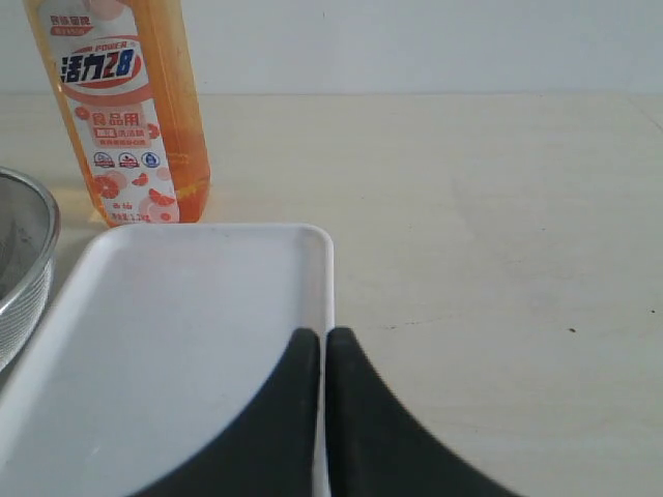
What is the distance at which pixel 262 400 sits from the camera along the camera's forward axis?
0.08 metres

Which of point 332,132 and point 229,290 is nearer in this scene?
point 229,290

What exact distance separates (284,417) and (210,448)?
0.01 m

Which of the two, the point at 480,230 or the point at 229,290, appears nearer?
the point at 229,290

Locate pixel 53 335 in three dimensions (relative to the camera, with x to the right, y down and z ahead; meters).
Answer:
(-0.180, 0.070, 0.335)

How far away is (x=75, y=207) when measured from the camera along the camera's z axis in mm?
463

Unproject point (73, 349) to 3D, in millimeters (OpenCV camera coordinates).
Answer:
(-167, 79, 335)

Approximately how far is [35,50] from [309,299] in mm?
496

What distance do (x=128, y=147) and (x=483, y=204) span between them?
0.996 ft

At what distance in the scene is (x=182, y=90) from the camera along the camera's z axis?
1.167 ft

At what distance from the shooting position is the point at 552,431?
29.1cm

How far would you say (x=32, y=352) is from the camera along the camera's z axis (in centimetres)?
31.9

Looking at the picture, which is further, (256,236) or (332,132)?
(332,132)

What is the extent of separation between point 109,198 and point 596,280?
371 millimetres

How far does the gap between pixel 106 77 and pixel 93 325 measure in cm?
16.5

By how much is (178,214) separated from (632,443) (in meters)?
0.34

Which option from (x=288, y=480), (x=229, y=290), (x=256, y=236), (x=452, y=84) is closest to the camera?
(x=288, y=480)

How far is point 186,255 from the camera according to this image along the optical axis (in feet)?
1.34

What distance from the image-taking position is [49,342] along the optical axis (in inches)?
13.02

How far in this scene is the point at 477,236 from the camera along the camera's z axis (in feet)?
1.42

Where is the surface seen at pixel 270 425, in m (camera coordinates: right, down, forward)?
(-0.009, 0.029, 0.076)

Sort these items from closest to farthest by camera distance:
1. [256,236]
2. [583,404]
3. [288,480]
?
[288,480], [583,404], [256,236]

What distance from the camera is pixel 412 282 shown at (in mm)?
388
